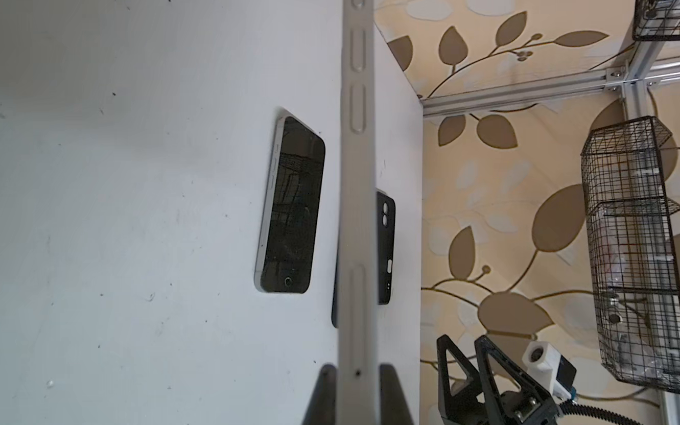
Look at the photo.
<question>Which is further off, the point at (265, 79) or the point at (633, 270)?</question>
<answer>The point at (633, 270).</answer>
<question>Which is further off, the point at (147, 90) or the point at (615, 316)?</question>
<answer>The point at (615, 316).</answer>
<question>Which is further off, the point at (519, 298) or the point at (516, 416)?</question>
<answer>The point at (519, 298).</answer>
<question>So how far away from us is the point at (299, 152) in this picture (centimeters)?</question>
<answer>About 32.0 cm.</answer>
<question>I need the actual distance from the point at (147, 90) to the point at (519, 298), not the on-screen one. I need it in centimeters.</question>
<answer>About 71.0 cm.</answer>
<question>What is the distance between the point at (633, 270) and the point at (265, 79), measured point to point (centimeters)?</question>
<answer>About 65.5 cm.</answer>
